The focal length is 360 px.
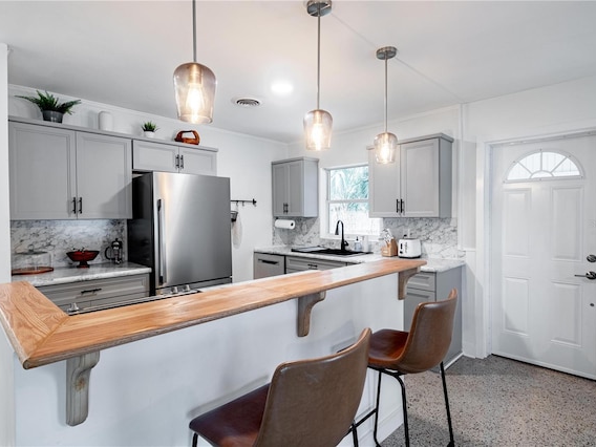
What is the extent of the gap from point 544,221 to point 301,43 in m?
2.66

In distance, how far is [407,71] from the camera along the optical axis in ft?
9.06

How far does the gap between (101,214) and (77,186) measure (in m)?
0.31

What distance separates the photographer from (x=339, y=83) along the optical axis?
2.96 meters

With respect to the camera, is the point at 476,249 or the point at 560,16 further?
the point at 476,249

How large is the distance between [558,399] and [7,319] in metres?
3.46

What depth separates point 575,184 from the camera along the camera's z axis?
3.09 m

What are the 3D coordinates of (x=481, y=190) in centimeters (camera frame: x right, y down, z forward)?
(177, -32, 348)

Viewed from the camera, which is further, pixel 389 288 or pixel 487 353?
pixel 487 353

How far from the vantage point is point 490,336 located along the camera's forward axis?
141 inches

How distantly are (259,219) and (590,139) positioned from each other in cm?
359

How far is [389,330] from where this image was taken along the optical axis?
2.16 metres

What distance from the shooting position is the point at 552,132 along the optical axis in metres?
3.10

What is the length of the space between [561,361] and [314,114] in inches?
124

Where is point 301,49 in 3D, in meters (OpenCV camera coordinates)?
(0.02, -1.15, 2.35)

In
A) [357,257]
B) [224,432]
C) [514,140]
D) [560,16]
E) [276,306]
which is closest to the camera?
[224,432]

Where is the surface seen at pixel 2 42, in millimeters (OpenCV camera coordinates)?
(-1855, -1136, 2200)

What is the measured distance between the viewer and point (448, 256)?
12.2 ft

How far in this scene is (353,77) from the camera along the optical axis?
9.29 feet

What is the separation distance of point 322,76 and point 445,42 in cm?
89

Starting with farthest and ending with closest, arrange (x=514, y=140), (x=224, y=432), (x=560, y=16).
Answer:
(x=514, y=140)
(x=560, y=16)
(x=224, y=432)

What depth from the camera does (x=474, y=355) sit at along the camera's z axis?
3.52 meters
